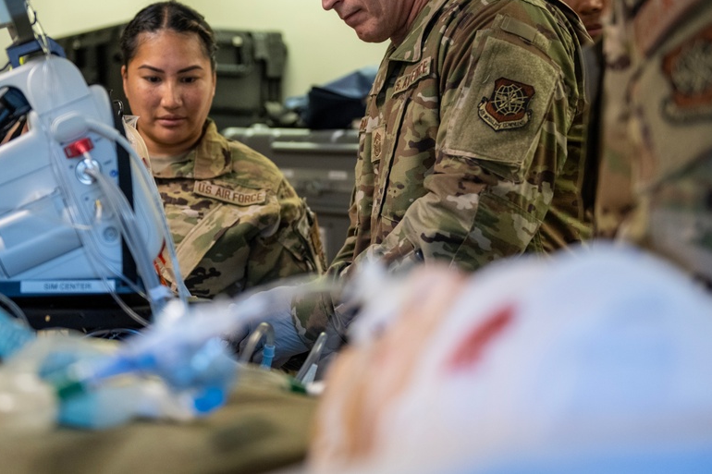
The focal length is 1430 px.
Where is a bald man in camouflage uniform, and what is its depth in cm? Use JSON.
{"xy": [444, 92], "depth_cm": 193.2}
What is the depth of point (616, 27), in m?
1.330
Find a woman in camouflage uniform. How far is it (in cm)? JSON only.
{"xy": [210, 166], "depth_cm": 258.4}
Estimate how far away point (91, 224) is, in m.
1.585
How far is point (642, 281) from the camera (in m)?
1.099
